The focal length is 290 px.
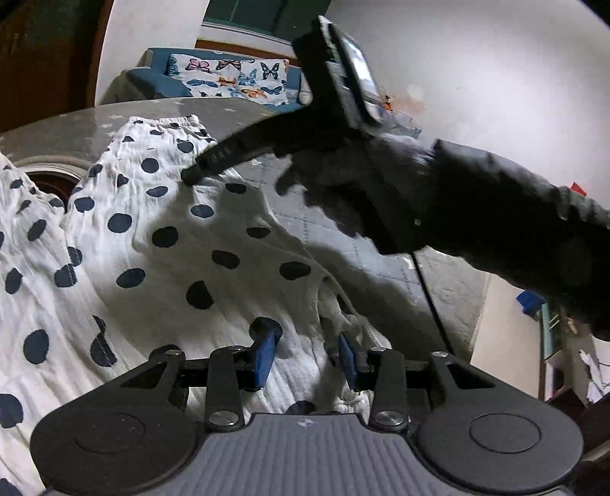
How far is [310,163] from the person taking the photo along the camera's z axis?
196 millimetres

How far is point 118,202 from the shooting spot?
20.2cm

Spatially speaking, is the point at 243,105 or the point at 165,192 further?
the point at 243,105

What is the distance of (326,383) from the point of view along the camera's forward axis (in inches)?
6.06

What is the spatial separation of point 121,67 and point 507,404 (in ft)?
7.829

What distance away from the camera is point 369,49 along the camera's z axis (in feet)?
8.409

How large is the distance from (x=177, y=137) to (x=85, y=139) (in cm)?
14.4

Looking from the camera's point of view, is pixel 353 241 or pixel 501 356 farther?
pixel 501 356

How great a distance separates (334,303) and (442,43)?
10.935ft

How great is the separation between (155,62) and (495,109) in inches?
117.98

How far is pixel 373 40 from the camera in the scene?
2471 mm

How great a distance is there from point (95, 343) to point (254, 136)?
0.167 meters

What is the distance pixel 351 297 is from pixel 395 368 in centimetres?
14.0

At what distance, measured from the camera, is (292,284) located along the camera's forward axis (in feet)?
0.637

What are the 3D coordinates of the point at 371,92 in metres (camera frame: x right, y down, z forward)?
(0.047, -0.127, 0.173)

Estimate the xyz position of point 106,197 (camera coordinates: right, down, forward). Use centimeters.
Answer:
(-17.7, -6.3, 20.0)

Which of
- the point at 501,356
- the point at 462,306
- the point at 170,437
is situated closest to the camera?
the point at 170,437

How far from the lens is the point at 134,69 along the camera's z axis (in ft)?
4.106

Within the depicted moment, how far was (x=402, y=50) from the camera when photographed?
2.336 metres

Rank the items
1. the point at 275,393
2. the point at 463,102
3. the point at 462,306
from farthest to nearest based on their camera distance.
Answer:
the point at 463,102, the point at 462,306, the point at 275,393

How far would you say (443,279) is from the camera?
11.93 inches

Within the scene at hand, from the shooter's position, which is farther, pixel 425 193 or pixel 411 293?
pixel 411 293

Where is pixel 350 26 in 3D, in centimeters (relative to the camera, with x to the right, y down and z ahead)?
(54.6, -299.3, 253.5)
